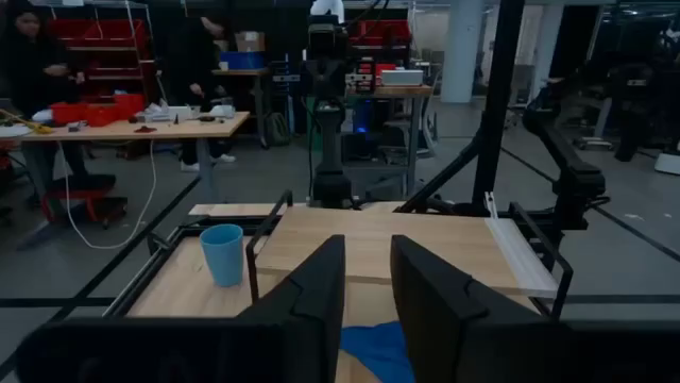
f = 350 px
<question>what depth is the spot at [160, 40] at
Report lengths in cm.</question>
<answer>422.8 centimeters</answer>
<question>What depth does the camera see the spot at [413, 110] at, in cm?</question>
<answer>234.3 centimeters</answer>
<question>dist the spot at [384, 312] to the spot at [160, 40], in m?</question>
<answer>4.801 meters</answer>
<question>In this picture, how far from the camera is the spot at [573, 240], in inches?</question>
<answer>97.6 inches</answer>
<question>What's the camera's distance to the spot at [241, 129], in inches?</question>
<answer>186.3 inches</answer>
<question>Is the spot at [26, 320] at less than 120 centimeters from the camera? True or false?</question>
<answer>False</answer>
